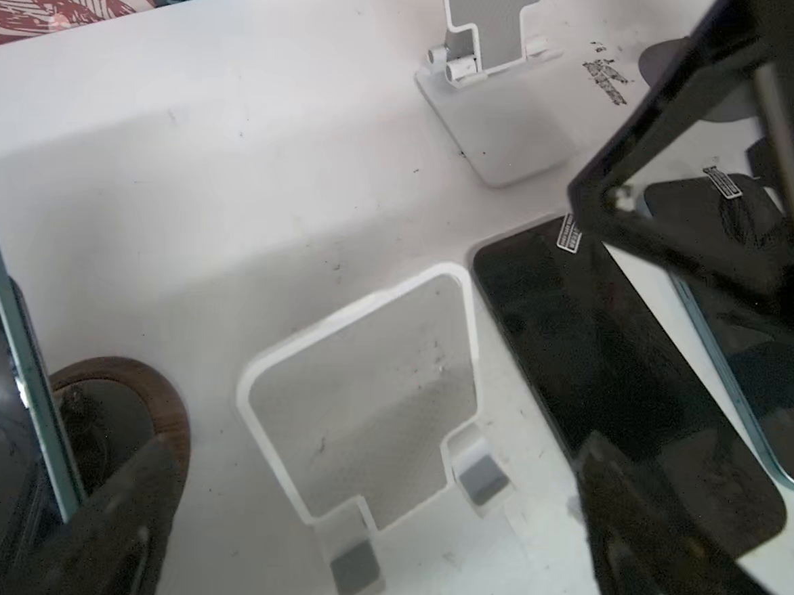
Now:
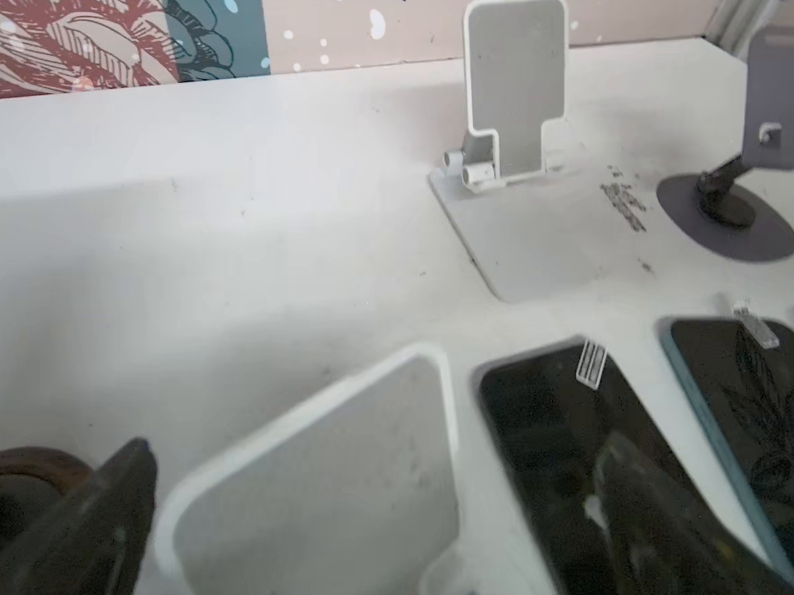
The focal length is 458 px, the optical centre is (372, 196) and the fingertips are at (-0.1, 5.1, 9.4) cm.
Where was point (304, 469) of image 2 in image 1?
[346, 354]
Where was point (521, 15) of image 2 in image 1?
out of view
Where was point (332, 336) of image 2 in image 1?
[340, 236]
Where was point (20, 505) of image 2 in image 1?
[100, 403]
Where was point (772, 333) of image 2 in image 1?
[737, 186]
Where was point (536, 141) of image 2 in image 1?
[515, 30]
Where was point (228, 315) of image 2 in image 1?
[244, 231]
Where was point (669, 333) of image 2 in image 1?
[642, 197]
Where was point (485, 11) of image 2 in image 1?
out of view
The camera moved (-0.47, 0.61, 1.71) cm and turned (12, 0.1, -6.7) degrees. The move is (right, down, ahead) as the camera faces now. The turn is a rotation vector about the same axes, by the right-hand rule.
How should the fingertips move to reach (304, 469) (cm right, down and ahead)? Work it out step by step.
Same point in image 1: (346, 354)
Lens distortion: small, but non-square pixels can throw off triangulation
Depth by eye: about 8.6 cm
Right of the camera: about -1.3 cm
Down from the camera: about 4.8 cm
Offset = (right, down, depth) - fingertips = (-1.3, 4.8, 8.6) - (-0.1, 5.1, 9.4) = (-1.2, -0.3, -0.8) cm
Between the fingers? yes
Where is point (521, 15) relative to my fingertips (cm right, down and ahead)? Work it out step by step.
Same point in image 1: out of view, so can't triangulate
Depth by eye: about 25.0 cm
Right of the camera: about 8.2 cm
Down from the camera: about -9.3 cm
Offset = (right, down, depth) - fingertips = (8.2, -9.3, 25.0) - (-0.1, 5.1, 9.4) = (8.3, -14.4, 15.6) cm
Between the fingers? no
